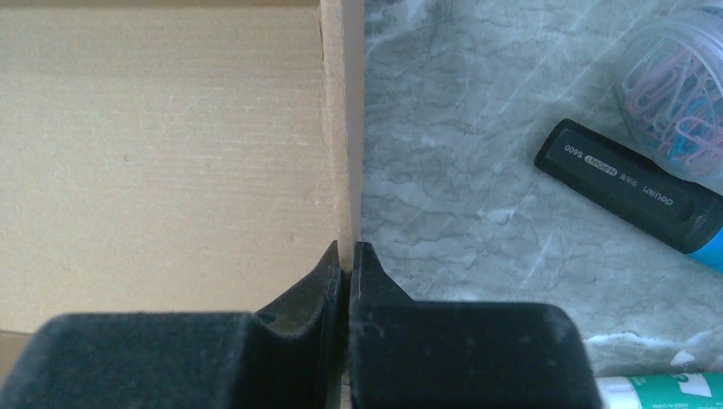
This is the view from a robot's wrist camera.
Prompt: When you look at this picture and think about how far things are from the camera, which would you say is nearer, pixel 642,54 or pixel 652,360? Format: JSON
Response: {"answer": "pixel 642,54"}

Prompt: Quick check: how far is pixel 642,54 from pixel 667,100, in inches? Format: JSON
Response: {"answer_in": 0.8}

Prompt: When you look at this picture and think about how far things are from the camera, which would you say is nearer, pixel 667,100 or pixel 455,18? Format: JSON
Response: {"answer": "pixel 667,100"}

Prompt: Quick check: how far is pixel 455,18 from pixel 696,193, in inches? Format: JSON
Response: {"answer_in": 4.9}

